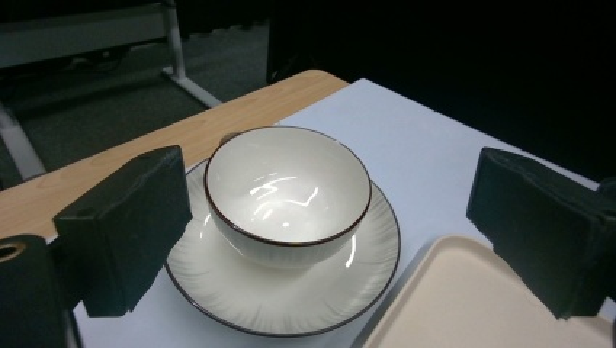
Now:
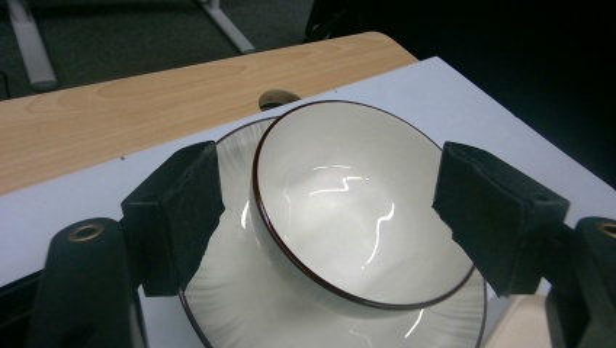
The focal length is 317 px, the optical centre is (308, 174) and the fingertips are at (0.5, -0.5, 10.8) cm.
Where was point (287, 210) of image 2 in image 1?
[242, 212]
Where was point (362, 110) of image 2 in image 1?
[281, 130]
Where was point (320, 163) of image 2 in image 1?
[261, 174]
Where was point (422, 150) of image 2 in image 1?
[332, 150]
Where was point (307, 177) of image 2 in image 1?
[252, 187]
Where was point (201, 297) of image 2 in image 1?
[188, 280]
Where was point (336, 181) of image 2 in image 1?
[275, 186]
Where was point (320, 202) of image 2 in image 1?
[266, 202]
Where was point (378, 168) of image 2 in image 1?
[305, 169]
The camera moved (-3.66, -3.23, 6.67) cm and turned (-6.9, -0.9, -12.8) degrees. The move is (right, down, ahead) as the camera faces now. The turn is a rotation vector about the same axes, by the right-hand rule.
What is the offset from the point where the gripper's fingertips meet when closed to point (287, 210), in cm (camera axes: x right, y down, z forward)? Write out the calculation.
Match in image 1: (242, 212)
Lens distortion: small
Without the rotation = (242, 212) rotated by (6.9, 0.9, 12.8) degrees = (245, 159)
Disparity in y = 159 - 210 = -51 px
Pixels from centre = 159 - 174 = -15 px
Depth = (focal length · move down - pixels from centre · move ahead) / disparity = (317 · (-3.23) - (-15) · 6.67) / (-51) = (-1023.91 - (-100.05)) / (-51) = -923.86 / (-51) = 18.1 cm
Right of the camera = (x - centre x) · depth / focal length = (287 - 308) · 18.1 / 317 = -1.2 cm
Down from the camera = (y - centre y) · depth / focal length = (210 - 174) · 18.1 / 317 = 2.1 cm
Offset = (right, down, depth) - fingertips = (-1.2, 2.1, 18.1) - (0.5, -0.5, 10.8) = (-1.7, 2.6, 7.3) cm
Would closing now pinch that exact spot? no
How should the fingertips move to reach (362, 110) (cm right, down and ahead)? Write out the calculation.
Match in image 1: (281, 130)
Lens distortion: small
Without the rotation = (281, 130) rotated by (6.9, 0.9, 12.8) degrees = (300, 86)
Disparity in x = 300 - 362 = -62 px
Pixels from centre = 300 - 308 = -8 px
Depth = (focal length · move right - pixels from centre · move ahead) / disparity = (317 · (-3.66) - (-8) · 6.67) / (-62) = (-1160.22 - (-53.36)) / (-62) = -1106.86 / (-62) = 17.9 cm
Right of the camera = (x - centre x) · depth / focal length = (362 - 308) · 17.9 / 317 = 3.0 cm
Down from the camera = (y - centre y) · depth / focal length = (110 - 174) · 17.9 / 317 = -3.6 cm
Offset = (right, down, depth) - fingertips = (3.0, -3.6, 17.9) - (0.5, -0.5, 10.8) = (2.5, -3.1, 7.1) cm
Would closing now pinch that exact spot? no
